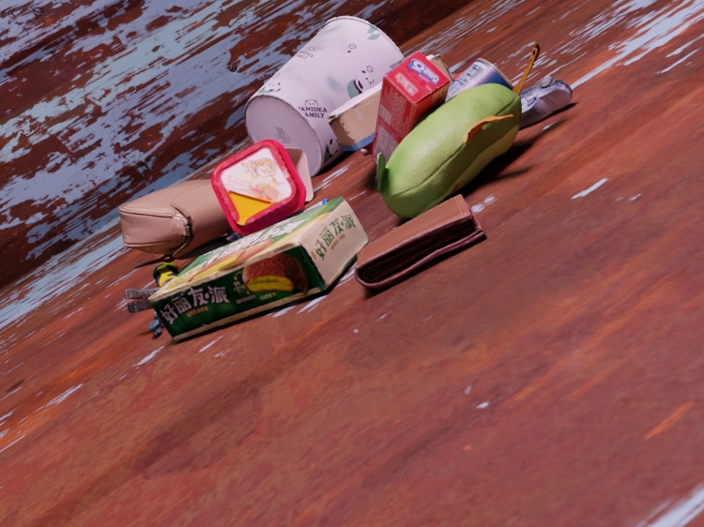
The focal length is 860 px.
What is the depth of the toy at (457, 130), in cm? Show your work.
Opposite edges: (376, 184), (538, 54)
True size ≈ 23.0 cm
Size in the image = √((538 − 376)² + (184 − 54)²) = 208 px
Distance = focal length × true size / size in the image = 860 × 23.0 / 208 = 95.1 cm
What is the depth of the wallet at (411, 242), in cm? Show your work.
Opposite edges: (357, 279), (475, 215)
True size ≈ 12.6 cm
Size in the image = √((475 − 357)² + (279 − 215)²) = 134 px
Distance = focal length × true size / size in the image = 860 × 12.6 / 134 = 80.9 cm
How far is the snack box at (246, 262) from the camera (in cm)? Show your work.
Opposite edges: (157, 319), (363, 228)
True size ≈ 25.1 cm
Size in the image = √((363 − 157)² + (319 − 228)²) = 225 px
Distance = focal length × true size / size in the image = 860 × 25.1 / 225 = 95.9 cm
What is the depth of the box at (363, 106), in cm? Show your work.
Opposite edges: (336, 140), (447, 67)
True size ≈ 18.0 cm
Size in the image = √((447 − 336)² + (140 − 67)²) = 133 px
Distance = focal length × true size / size in the image = 860 × 18.0 / 133 = 116.4 cm
